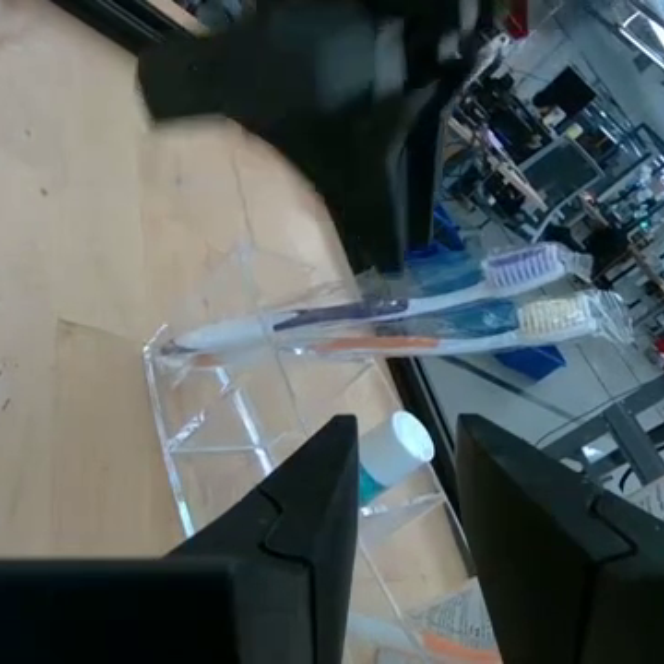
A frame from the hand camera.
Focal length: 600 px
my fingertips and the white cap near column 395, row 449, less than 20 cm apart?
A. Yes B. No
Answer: A
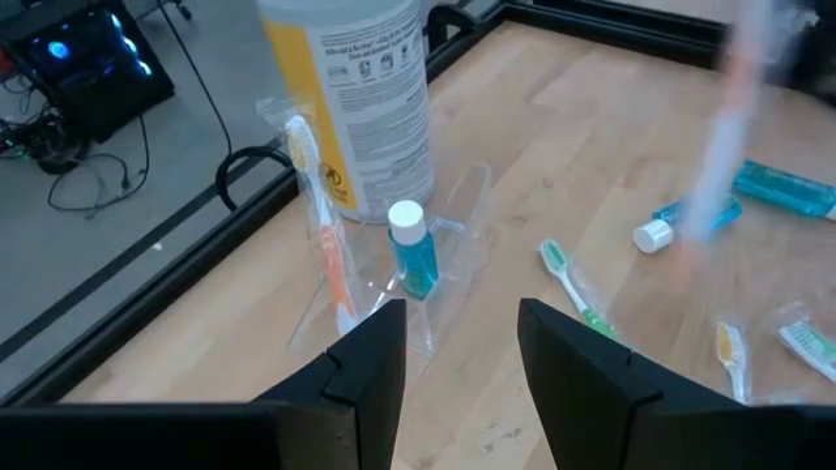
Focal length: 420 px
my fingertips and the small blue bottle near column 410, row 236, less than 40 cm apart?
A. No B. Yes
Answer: B
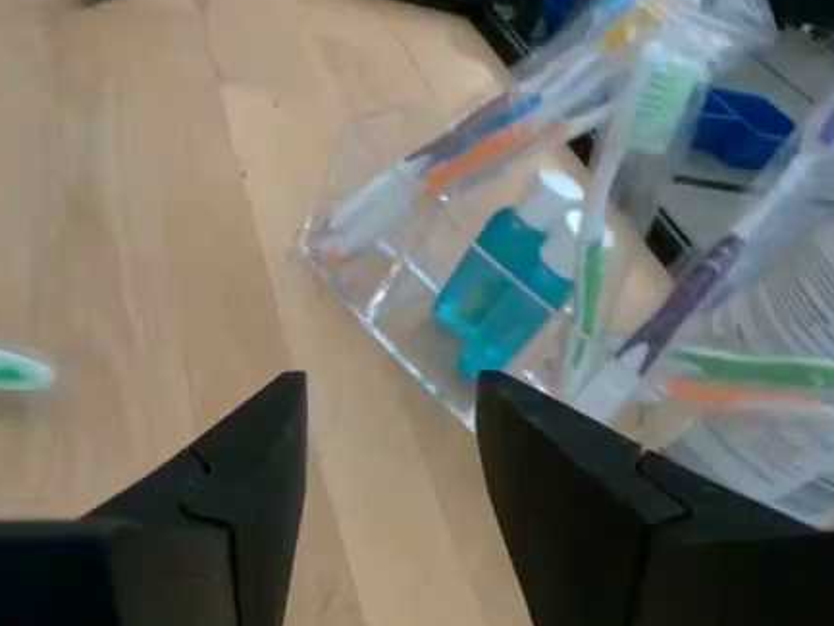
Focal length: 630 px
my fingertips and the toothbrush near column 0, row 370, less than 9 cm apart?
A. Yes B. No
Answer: B
